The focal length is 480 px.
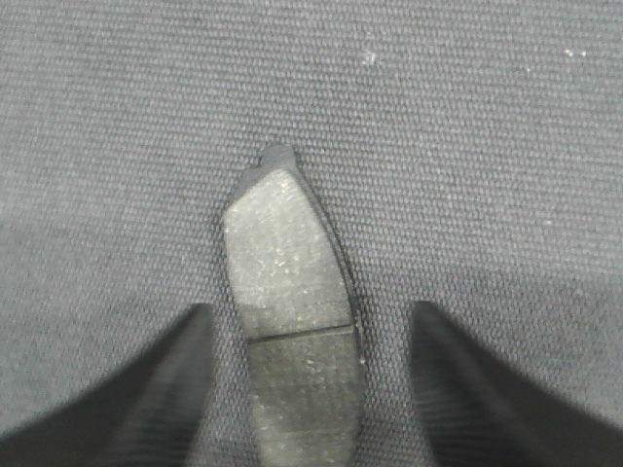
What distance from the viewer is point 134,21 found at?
0.510ft

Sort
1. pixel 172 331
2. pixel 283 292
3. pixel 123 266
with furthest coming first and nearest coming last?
pixel 123 266
pixel 283 292
pixel 172 331

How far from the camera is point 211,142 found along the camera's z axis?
0.515 feet

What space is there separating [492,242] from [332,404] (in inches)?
2.75

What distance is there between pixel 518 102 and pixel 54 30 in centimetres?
14.9

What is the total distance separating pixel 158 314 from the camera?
0.165 metres

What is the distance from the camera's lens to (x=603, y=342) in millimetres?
151

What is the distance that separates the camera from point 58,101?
161mm

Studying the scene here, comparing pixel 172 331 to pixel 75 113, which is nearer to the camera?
pixel 172 331

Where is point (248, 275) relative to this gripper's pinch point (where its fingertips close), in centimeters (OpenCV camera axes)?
(-1.9, -1.3, 2.3)

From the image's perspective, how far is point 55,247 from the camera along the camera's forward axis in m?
0.166

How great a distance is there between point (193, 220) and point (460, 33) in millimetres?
103

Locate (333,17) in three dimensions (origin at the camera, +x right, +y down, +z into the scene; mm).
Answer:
(7, -62, 149)

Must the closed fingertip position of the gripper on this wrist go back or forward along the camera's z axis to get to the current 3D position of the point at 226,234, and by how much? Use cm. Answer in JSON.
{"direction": "forward", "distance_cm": 2.3}

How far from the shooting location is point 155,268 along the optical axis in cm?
16.3

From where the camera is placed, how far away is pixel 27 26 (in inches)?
6.26

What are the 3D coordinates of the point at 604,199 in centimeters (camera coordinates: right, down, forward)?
(8.8, -0.5, 14.6)

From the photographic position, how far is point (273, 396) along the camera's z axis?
0.482 feet

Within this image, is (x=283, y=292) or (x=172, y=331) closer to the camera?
(x=172, y=331)

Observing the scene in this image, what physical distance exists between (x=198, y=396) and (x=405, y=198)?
8.4cm

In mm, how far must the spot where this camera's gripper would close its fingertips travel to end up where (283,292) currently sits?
25

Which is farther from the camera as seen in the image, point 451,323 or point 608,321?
point 608,321

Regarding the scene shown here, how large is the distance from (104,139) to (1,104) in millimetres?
38

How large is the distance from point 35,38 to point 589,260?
0.625ft

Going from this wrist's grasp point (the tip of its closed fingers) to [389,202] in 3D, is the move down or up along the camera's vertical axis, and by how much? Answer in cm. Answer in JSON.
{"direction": "up", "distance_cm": 3.5}

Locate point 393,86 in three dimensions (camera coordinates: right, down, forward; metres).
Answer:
(0.026, -0.041, 0.149)

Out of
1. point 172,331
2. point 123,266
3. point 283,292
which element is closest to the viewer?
point 172,331
